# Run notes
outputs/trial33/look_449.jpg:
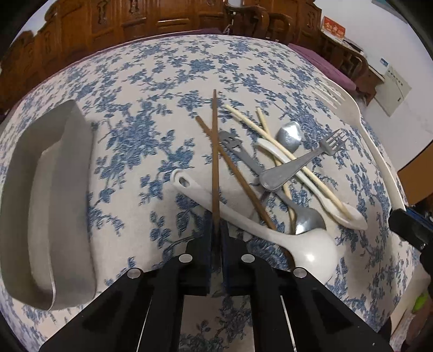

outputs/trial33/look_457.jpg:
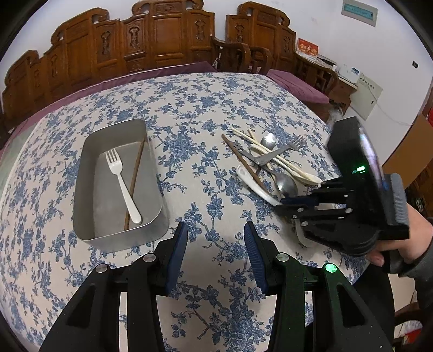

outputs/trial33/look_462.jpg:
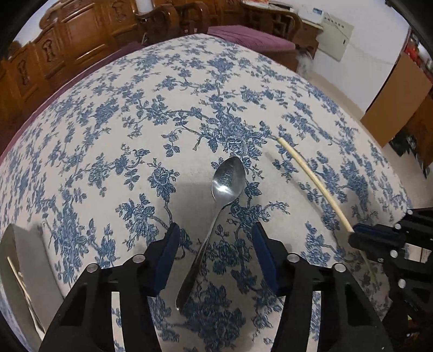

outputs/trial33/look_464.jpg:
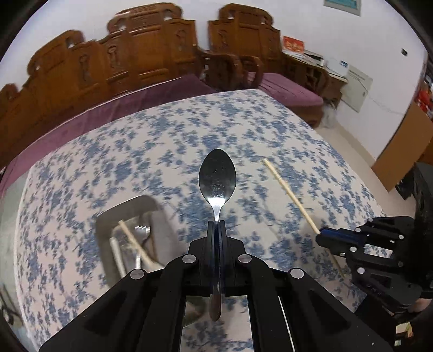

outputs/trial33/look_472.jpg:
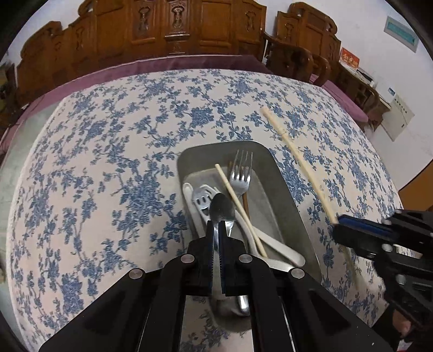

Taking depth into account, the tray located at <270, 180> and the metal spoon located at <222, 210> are 87 mm apart.
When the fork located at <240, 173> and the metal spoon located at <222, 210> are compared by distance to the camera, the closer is the metal spoon.
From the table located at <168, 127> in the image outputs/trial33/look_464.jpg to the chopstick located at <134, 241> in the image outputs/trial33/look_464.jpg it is 338 mm.
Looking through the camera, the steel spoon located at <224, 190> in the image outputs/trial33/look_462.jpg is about 145 mm away.
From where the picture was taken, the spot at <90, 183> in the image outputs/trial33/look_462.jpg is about 156 mm away.
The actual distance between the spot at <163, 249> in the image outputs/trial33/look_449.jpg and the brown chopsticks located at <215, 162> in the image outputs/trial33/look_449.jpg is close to 91 mm.
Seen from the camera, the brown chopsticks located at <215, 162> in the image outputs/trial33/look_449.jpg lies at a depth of 159 mm.
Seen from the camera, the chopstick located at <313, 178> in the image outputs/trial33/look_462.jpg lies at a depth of 126 mm.
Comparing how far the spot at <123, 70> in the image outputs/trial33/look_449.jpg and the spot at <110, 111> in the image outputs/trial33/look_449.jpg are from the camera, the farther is the spot at <123, 70> in the image outputs/trial33/look_449.jpg.
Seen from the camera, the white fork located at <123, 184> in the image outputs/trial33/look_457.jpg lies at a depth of 233 mm.
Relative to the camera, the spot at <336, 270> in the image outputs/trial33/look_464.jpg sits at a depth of 221 mm.
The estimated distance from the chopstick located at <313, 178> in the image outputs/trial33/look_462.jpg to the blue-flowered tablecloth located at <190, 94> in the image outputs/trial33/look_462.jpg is 198 mm.
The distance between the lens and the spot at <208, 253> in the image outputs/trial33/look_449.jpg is 84 mm.
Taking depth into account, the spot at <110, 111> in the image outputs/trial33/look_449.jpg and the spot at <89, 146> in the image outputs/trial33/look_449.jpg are 68 mm apart.
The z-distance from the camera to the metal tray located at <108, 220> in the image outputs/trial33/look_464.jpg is 241 mm.
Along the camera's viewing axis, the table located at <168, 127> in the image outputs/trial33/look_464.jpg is 459 mm out.
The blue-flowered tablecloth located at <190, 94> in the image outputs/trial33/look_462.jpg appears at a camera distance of 225 mm.
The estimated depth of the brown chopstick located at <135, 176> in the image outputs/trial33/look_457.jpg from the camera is 253 mm.
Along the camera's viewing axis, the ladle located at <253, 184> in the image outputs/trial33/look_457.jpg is 255 mm out.
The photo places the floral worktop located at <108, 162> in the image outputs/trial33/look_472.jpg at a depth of 238 mm.
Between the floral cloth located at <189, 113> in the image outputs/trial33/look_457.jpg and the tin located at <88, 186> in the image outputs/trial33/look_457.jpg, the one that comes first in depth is the tin.
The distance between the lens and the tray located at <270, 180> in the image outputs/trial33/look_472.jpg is 223 mm.
